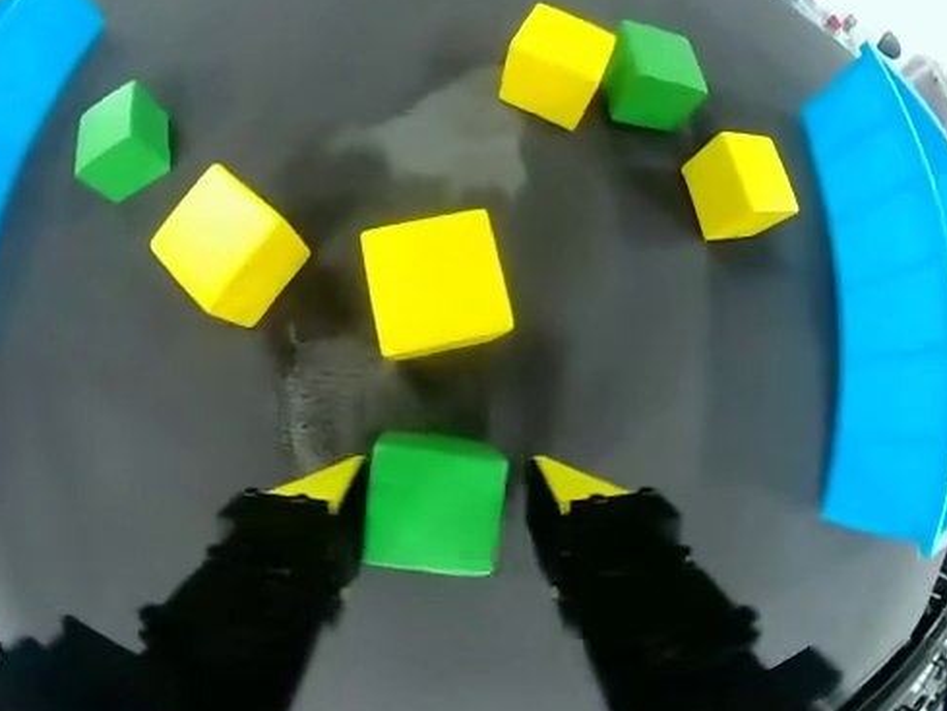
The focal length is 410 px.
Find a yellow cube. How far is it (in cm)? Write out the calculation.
Pixel: (436, 279)
Opposite edges: (370, 298), (503, 270)
Size in pixels = sqrt((503 - 370)^2 + (298 - 270)^2) = 136 px
Actual size: about 2.9 cm
Distance = focal length * actual size / size in pixels = 410 * 2.9 / 136 = 8.7 cm
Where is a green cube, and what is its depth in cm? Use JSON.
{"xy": [436, 506], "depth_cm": 8.6}
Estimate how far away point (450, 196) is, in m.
0.122
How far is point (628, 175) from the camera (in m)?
0.128
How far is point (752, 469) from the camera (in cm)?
11.5
